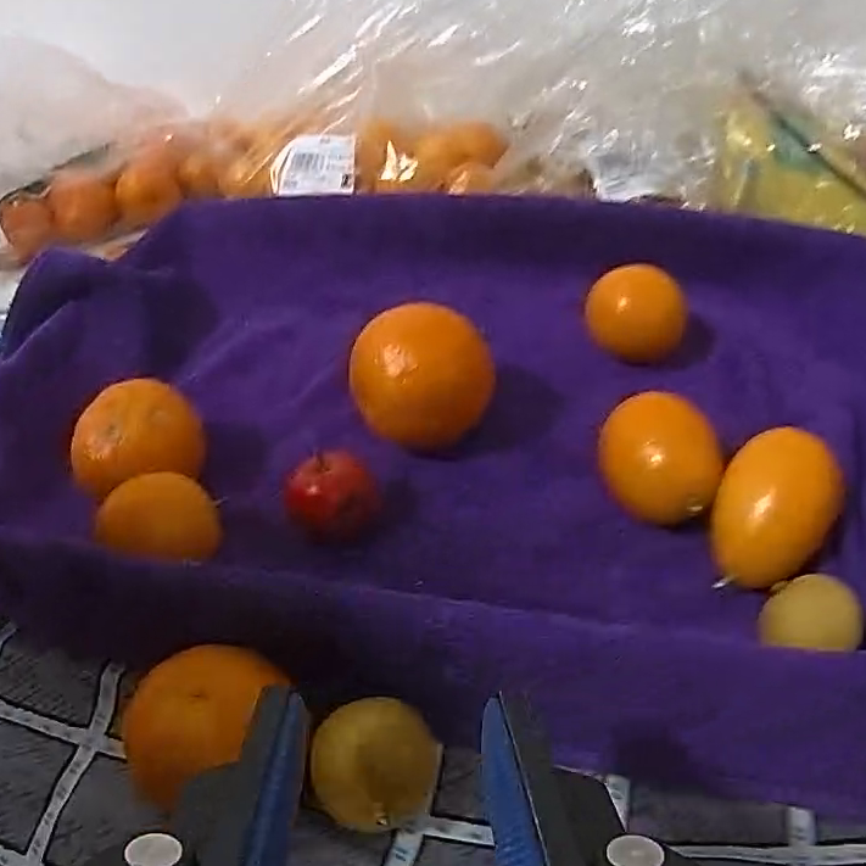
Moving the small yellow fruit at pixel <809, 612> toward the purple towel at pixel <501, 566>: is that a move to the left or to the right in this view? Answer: left
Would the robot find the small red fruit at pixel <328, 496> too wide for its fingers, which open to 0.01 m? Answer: yes
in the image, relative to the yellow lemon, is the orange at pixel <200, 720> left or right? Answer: left
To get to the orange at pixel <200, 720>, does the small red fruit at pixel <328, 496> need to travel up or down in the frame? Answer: down
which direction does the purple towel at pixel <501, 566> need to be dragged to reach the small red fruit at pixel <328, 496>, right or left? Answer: left
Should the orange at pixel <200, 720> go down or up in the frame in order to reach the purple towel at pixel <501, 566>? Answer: up
